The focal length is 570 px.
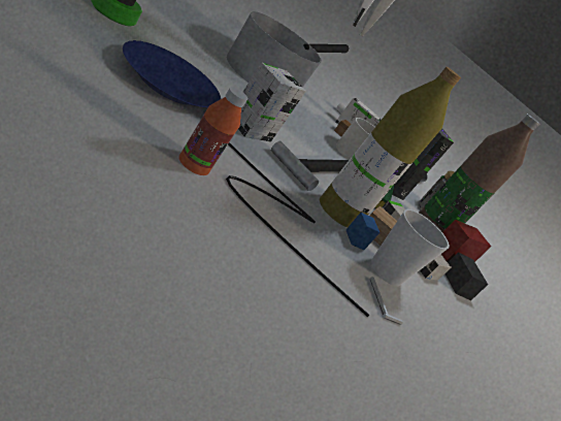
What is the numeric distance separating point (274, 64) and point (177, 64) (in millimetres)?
262

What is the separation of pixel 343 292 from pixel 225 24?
39.92 inches

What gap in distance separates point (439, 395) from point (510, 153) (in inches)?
21.32

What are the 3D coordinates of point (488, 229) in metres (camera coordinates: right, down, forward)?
(0.555, 0.051, 1.537)

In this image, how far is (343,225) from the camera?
1.020m

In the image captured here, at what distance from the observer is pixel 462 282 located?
107.5 centimetres

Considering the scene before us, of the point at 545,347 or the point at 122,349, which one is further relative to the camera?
the point at 545,347

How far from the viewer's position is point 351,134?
1298 millimetres

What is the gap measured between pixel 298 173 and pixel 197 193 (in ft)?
0.910

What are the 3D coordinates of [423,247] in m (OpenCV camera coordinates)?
(0.224, 0.057, 0.899)

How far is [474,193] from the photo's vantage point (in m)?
1.153

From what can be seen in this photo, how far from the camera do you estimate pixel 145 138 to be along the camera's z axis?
0.852m

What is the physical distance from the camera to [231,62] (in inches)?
52.66

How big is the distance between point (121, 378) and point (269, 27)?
1.113m

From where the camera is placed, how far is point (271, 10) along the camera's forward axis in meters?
2.084

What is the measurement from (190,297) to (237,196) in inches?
10.66

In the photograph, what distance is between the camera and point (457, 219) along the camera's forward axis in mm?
1183

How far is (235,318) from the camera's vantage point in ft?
2.155

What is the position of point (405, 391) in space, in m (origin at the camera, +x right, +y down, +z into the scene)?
(0.162, 0.234, 0.741)
